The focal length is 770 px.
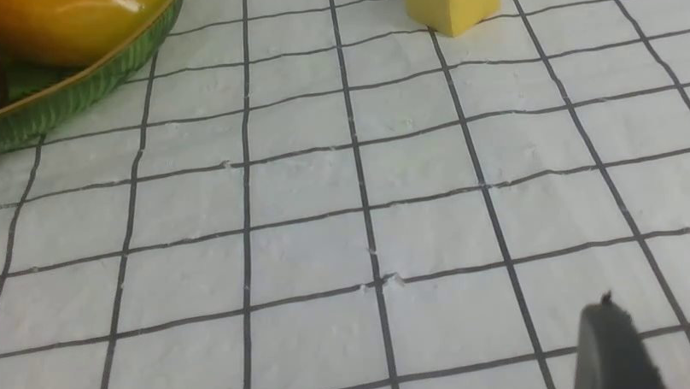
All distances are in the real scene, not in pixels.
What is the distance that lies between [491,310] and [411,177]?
77 millimetres

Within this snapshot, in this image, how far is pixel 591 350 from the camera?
97 mm

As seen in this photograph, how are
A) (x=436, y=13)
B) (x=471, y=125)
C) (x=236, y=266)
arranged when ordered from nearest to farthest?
(x=236, y=266)
(x=471, y=125)
(x=436, y=13)

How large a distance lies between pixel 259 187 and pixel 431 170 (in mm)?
75

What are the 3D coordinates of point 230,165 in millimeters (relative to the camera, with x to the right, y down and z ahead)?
(-52, -13, 353)

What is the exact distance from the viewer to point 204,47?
0.426m

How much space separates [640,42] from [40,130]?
291 millimetres

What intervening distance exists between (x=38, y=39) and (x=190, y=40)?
3.04 inches

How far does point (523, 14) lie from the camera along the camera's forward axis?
0.401 meters

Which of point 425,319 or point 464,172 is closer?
point 425,319

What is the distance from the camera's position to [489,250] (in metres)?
0.293

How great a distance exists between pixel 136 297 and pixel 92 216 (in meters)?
0.055

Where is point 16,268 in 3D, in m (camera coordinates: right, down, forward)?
(-0.135, 0.030, 0.329)

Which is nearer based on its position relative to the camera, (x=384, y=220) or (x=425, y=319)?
(x=425, y=319)

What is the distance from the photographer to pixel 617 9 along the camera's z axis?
390 mm

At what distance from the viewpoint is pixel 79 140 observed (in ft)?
1.256

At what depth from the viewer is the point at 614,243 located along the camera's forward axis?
0.285 m

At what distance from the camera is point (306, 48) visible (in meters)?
0.409

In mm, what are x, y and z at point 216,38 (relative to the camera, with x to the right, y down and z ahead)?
(-71, -86, 430)

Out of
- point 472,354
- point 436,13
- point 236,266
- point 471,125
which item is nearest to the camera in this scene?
point 472,354

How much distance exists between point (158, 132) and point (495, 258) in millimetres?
179

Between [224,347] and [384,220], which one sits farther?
[384,220]

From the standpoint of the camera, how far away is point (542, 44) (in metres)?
0.379
